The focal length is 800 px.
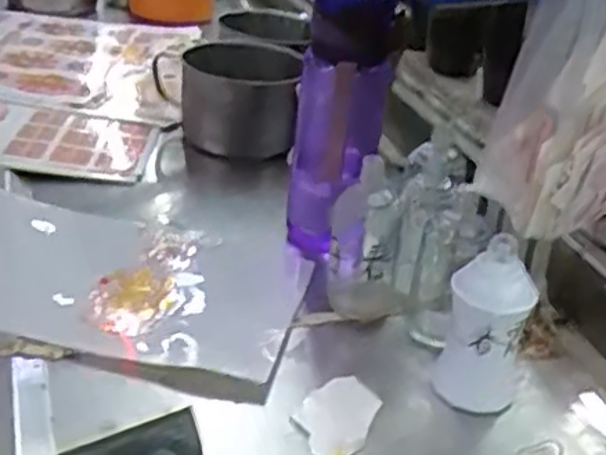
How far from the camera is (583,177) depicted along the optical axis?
1.551 ft

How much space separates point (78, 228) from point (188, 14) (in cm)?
58.0

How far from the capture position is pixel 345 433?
50.2cm

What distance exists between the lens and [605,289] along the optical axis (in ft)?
2.03

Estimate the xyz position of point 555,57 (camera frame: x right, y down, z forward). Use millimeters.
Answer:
(142, -96, 443)

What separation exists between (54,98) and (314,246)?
0.34 meters

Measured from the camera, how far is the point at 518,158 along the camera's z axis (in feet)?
1.55

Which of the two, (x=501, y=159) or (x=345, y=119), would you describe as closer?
(x=501, y=159)

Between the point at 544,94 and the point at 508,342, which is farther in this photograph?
the point at 508,342

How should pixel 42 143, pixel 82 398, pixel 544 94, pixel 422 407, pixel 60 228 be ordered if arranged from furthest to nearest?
1. pixel 42 143
2. pixel 60 228
3. pixel 422 407
4. pixel 82 398
5. pixel 544 94

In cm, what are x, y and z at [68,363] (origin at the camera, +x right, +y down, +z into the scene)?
(-15.3, 8.9, 53.4)

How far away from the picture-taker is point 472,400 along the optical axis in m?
0.54

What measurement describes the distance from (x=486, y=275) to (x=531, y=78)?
129 mm

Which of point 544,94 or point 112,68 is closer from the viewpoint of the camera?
point 544,94

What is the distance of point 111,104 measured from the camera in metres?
0.87

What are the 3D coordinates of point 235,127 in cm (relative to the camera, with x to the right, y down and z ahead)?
(-6.5, -9.7, 78.4)

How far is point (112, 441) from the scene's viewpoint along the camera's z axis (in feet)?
1.56

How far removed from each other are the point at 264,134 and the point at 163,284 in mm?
227

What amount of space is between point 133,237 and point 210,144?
0.17 m

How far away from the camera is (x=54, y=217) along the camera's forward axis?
2.239 ft

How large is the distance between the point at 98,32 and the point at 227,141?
316mm

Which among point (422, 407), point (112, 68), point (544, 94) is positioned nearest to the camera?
point (544, 94)

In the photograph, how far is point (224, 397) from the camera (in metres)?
0.54
